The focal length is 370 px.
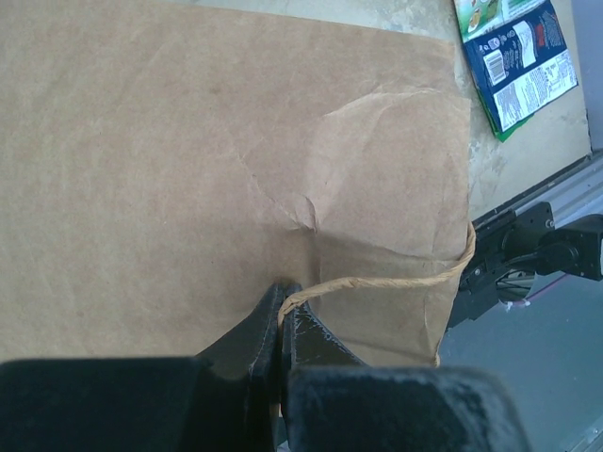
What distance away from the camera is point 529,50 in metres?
0.511

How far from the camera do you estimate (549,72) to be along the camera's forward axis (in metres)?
0.530

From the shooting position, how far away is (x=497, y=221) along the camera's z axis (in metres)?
0.553

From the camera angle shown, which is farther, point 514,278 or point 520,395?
point 520,395

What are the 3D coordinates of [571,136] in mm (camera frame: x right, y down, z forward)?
(447, -157, 611)

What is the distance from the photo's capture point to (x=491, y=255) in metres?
0.549

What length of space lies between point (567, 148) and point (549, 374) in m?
0.400

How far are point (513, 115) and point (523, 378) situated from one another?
0.439m

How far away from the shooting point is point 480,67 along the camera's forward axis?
486 mm

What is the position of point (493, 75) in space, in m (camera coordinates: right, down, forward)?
(0.253, -0.208, 0.490)

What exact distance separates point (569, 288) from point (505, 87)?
1.266 ft

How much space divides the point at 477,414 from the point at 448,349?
22.66 inches

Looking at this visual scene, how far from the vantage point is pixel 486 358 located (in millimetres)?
580

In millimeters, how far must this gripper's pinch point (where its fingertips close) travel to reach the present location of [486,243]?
482

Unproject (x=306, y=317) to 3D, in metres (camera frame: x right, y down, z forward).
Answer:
(0.000, 0.025, 0.103)

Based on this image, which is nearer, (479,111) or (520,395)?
(479,111)

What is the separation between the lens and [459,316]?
0.543m

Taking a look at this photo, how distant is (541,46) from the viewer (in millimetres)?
519

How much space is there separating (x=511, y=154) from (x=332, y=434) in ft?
2.062

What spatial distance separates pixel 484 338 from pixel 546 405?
0.773ft

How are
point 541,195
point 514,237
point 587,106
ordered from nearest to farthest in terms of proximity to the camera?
point 514,237, point 541,195, point 587,106

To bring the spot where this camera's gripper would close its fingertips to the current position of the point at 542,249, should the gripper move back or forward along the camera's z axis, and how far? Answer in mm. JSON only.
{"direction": "forward", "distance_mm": 339}

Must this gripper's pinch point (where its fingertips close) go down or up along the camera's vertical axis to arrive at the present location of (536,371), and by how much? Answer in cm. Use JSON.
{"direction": "down", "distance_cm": 22.5}

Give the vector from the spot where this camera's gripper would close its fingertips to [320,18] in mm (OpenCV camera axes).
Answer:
(25, -264, 264)

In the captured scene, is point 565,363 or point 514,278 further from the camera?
point 565,363

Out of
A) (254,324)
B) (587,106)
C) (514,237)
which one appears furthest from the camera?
(587,106)

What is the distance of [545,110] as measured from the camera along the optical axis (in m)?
0.577
